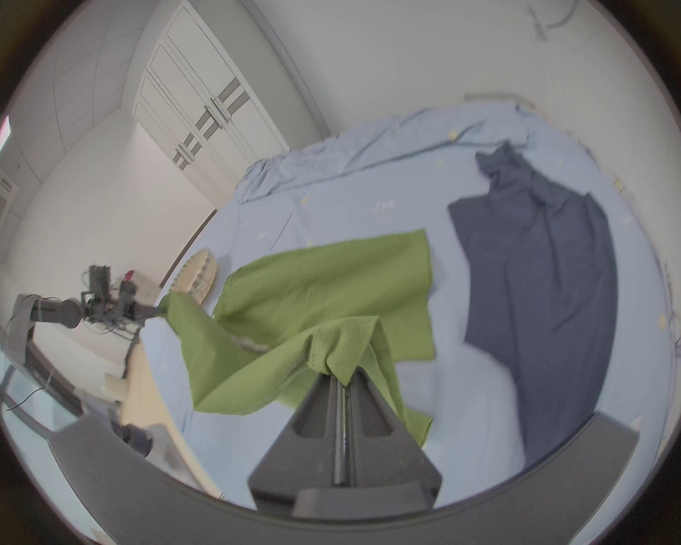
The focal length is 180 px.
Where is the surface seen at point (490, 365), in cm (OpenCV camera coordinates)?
(18.3, 11.3, 17.0)

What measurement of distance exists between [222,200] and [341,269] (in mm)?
2258

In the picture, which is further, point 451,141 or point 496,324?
point 451,141

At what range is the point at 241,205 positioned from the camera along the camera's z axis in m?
0.916

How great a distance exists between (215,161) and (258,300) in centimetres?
179.9

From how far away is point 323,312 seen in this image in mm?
284

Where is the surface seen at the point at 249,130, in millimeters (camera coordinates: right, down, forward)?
(-660, -1036, 1049)

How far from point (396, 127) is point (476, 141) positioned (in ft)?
0.902

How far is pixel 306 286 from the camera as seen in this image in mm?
347

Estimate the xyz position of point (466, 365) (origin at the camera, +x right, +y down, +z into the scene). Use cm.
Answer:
(15.6, 11.4, 18.5)

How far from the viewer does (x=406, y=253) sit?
1.003 feet

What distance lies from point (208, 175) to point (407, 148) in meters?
2.039

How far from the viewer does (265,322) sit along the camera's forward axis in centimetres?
34.7

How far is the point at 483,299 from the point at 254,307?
41.7 cm

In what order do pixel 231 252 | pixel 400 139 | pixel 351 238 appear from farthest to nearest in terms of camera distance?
pixel 231 252
pixel 400 139
pixel 351 238

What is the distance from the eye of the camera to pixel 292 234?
0.506 m

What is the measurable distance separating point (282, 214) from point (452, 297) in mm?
570

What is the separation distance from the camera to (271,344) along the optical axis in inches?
12.06

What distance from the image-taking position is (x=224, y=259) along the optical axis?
612mm

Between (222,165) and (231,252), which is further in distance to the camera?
(222,165)

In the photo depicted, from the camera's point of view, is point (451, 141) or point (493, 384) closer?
point (493, 384)

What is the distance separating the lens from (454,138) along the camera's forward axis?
429mm

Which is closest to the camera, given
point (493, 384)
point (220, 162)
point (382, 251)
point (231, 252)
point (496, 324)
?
point (493, 384)
